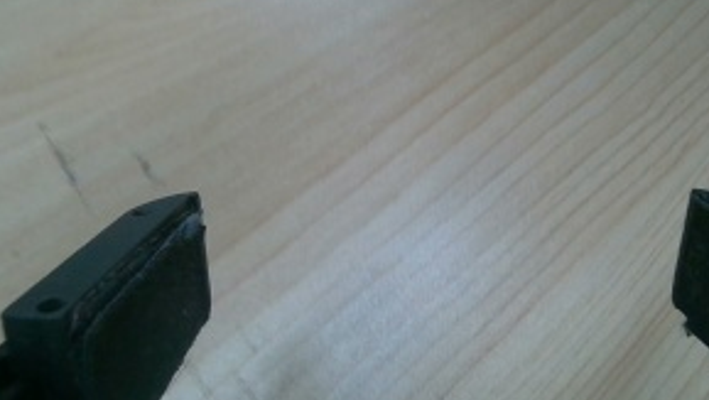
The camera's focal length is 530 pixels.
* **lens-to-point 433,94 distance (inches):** 7.5
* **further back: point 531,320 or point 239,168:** point 239,168
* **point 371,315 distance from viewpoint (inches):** 6.1
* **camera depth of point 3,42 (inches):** 8.1
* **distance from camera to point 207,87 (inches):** 7.7
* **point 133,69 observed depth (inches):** 7.8
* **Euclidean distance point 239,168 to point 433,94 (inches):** 2.9
